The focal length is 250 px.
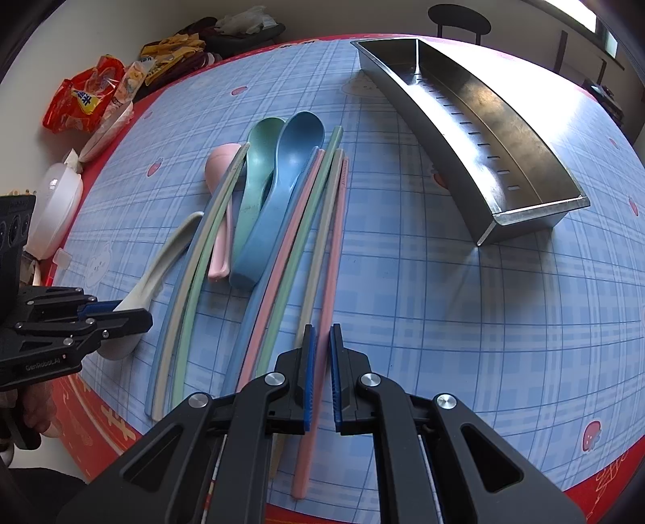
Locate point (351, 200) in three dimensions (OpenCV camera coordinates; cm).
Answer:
(2.0, -4.5, 16.1)

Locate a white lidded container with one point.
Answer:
(53, 205)

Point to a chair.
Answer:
(460,17)

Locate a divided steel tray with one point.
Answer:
(536,210)

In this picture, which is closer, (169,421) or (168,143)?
(169,421)

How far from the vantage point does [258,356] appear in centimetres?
13.1

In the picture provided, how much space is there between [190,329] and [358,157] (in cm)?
17.1

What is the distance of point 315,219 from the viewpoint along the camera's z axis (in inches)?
6.30

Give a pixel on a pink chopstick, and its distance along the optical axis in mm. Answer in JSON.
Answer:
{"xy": [334, 258], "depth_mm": 145}

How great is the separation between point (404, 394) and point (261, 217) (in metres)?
0.12

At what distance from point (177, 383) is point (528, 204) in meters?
0.28

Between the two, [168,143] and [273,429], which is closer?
[273,429]

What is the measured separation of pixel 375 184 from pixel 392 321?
0.305 ft

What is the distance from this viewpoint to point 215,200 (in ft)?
0.54

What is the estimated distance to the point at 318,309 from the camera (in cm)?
13.8

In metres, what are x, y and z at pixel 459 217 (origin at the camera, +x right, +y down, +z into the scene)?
(0.090, -0.033, 0.141)

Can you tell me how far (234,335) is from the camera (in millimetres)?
142

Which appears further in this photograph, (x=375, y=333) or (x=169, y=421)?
(x=375, y=333)

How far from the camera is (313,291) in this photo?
141mm

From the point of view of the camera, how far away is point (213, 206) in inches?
6.37

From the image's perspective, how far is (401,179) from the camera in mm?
160
